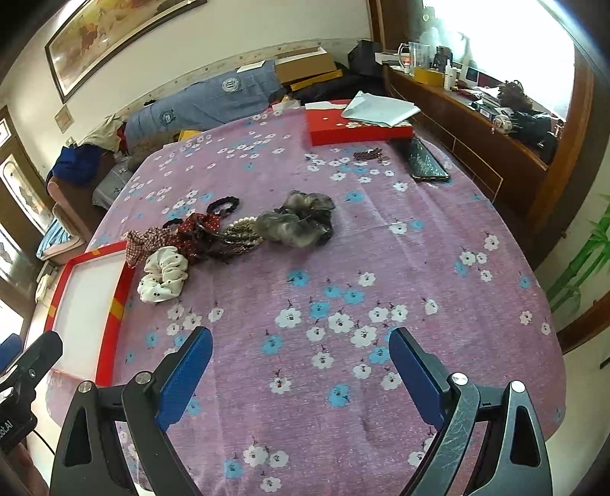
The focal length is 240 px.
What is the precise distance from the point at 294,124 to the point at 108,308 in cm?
61.0

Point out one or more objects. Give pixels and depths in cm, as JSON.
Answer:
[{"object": "closed red box", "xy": [358, 128], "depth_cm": 43.1}, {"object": "dark wooden sideboard", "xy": [477, 129], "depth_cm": 38.8}, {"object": "dark phone", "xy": [423, 162], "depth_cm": 37.5}]

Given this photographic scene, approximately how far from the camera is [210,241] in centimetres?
30.3

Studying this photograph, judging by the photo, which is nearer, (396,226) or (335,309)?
(335,309)

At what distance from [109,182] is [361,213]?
6.428 feet

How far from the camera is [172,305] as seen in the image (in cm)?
28.7

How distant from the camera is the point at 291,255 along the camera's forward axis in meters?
0.30

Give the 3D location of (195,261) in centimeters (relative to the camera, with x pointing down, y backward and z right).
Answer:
(-0.3, -32.5, -15.9)

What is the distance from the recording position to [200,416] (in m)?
0.20

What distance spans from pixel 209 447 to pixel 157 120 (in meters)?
2.08

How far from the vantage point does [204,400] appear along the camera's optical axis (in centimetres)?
20.8

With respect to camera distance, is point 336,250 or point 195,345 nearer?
point 195,345

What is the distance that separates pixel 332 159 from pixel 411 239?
9.23 inches

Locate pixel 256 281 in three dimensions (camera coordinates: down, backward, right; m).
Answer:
(0.022, -0.289, -0.056)

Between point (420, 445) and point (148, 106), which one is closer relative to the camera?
point (420, 445)

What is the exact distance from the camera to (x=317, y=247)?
305 millimetres

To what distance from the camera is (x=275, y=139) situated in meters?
0.52

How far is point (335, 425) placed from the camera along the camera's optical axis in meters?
0.18
